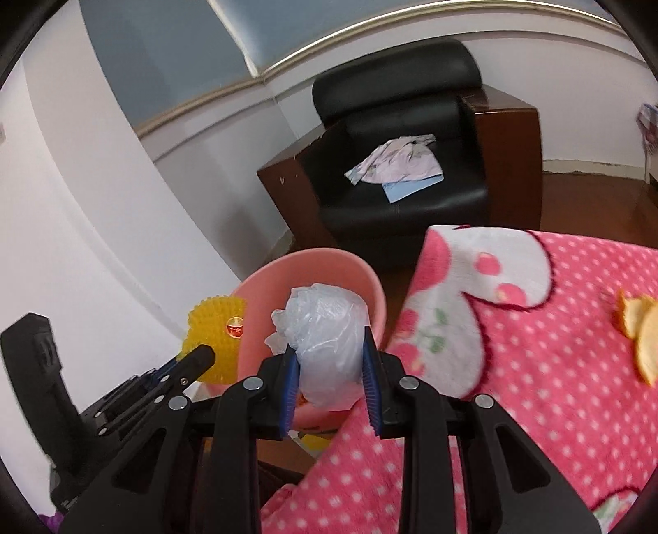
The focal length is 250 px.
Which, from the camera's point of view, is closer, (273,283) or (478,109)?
(273,283)

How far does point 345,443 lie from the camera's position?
0.541 feet

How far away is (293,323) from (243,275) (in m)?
1.196

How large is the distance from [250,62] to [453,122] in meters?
1.243

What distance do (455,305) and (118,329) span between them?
93.7cm

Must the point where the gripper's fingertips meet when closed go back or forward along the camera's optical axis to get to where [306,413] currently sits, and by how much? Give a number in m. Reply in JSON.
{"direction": "forward", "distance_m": 0.047}

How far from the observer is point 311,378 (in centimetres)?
10.7

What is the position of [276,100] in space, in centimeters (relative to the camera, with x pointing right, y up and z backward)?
(-34.2, 107.6, -130.5)

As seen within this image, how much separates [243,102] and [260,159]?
1.162 feet

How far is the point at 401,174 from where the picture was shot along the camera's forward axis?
2.399 ft

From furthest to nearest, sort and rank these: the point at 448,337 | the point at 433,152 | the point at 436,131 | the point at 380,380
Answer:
the point at 436,131 > the point at 433,152 > the point at 448,337 > the point at 380,380

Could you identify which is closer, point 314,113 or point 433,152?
point 433,152

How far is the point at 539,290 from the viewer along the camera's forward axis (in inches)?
7.16

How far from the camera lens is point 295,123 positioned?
4.611 ft

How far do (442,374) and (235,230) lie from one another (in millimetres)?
1186

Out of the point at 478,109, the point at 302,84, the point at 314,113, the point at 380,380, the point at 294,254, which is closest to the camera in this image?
the point at 380,380

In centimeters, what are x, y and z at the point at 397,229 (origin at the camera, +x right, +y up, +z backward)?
(20.1, 12.4, -73.2)

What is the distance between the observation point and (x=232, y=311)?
0.687ft

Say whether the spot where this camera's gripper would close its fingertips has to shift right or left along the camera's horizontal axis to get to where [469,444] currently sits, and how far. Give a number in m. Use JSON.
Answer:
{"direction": "right", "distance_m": 0.042}

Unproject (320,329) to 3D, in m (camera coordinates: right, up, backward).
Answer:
(-0.004, -0.026, -0.111)

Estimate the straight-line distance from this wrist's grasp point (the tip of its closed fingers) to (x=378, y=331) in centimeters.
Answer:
8.7

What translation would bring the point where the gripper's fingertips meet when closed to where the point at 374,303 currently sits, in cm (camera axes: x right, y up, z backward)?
(3.9, 0.6, -10.4)

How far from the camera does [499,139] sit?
1.528ft

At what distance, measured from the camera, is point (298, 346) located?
0.109 meters

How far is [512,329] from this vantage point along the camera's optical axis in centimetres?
17.5

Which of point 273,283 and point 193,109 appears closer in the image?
point 273,283

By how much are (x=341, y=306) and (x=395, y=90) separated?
1162mm
